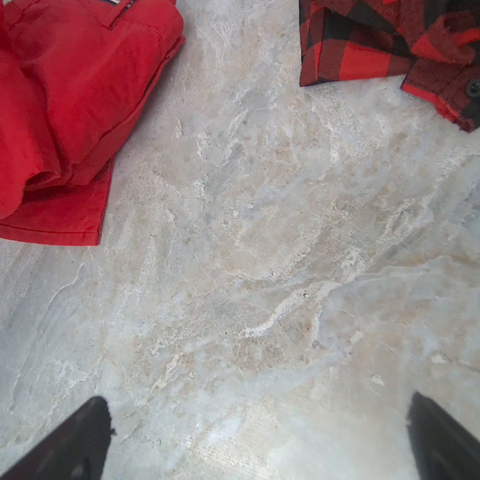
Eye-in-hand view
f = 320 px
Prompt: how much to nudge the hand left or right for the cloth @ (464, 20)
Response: Just about 0.149 meters right.

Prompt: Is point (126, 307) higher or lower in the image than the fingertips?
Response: In the image, point (126, 307) appears higher than the fingertips.

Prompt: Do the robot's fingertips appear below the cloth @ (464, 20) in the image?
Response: Yes.

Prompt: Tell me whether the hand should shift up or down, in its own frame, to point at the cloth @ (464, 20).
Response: It's up.

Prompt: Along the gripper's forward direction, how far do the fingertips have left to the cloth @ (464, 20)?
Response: I'd say 0.205 meters.

